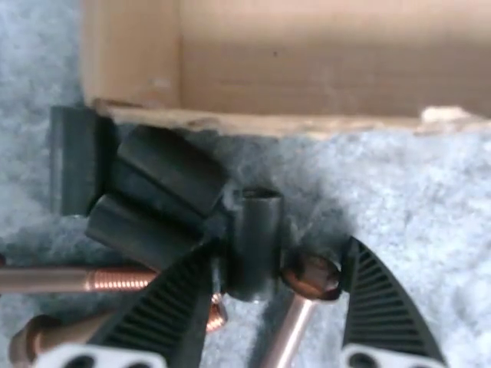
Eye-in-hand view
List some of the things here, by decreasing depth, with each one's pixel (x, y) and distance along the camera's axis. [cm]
1. copper bolt: [41, 333], 12.0 cm
2. copper bolt: [22, 280], 11.9 cm
3. cardboard box: [318, 68], 11.2 cm
4. copper bolt: [312, 279], 10.9 cm
5. black cylindrical tube: [155, 242], 10.9 cm
6. black cylindrical tube: [254, 251], 10.8 cm
7. black cylindrical tube: [83, 142], 10.7 cm
8. black cylindrical tube: [182, 169], 10.5 cm

